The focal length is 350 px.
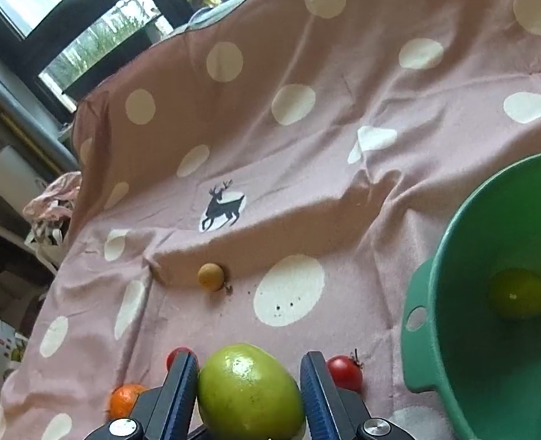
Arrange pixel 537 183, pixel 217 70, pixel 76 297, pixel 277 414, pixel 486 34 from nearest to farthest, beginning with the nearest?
pixel 277 414 → pixel 537 183 → pixel 486 34 → pixel 76 297 → pixel 217 70

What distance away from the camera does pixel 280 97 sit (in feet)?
1.615

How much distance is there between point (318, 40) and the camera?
0.480m

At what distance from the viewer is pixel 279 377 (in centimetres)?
10.0

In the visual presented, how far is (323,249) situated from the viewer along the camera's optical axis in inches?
12.03

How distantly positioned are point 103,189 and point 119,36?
79.8 cm

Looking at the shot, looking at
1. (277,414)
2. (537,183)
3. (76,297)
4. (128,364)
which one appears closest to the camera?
(277,414)

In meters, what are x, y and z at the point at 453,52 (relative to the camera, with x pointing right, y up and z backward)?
(0.243, 0.231, -0.390)

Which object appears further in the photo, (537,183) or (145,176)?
(145,176)

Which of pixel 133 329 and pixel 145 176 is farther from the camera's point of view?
pixel 145 176

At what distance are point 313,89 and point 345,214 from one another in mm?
254

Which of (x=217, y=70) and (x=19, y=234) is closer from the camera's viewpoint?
(x=217, y=70)

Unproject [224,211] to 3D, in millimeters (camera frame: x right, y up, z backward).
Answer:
(-56, 10, -428)

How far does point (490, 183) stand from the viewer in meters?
0.172

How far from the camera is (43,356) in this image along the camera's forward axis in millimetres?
407

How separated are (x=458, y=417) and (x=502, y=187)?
0.439ft

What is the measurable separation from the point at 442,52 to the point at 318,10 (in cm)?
19.8

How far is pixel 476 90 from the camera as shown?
0.351m

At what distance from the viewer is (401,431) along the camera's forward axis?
6.7 centimetres

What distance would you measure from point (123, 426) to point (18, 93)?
1446mm

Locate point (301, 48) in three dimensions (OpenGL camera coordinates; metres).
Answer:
(0.049, 0.260, -0.489)

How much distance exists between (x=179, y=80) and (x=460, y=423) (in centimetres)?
61.7

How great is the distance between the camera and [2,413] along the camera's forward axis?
358mm
